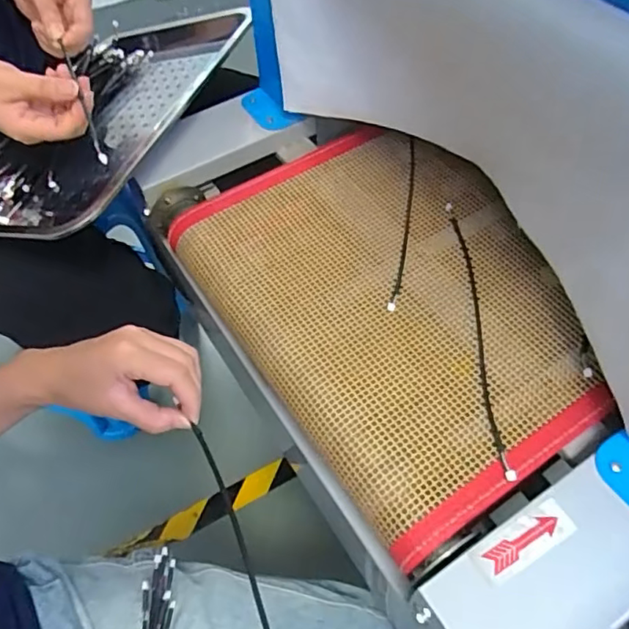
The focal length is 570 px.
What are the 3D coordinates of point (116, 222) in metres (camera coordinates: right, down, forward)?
(-0.333, -0.155, 0.951)

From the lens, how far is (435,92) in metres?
0.474

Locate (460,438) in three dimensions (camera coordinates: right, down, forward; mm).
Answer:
(112, 95, 431)

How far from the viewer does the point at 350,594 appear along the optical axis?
54.7cm

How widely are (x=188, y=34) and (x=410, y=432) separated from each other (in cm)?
62.2

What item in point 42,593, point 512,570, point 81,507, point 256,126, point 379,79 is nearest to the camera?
point 512,570

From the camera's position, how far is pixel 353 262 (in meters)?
0.542

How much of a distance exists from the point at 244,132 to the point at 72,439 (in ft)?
2.416

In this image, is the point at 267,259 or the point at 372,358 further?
the point at 267,259

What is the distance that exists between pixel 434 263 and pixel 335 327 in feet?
0.366

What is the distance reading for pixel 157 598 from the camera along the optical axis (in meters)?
0.449

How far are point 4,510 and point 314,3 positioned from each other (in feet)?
3.185

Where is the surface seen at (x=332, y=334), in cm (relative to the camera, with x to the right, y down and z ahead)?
(1.6, 1.8, 50.8)

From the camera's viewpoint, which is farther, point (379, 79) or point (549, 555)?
point (379, 79)

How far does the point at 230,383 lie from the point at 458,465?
65.6 cm

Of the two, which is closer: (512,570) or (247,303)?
(512,570)

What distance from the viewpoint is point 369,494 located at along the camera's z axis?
1.379ft

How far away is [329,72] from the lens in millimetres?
570

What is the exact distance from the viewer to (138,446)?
1070 mm

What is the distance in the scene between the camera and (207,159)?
2.046ft

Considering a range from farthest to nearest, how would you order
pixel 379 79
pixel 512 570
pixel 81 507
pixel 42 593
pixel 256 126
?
pixel 81 507 > pixel 256 126 > pixel 379 79 > pixel 42 593 > pixel 512 570

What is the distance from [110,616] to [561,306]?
0.445m

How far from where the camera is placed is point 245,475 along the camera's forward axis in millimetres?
1023
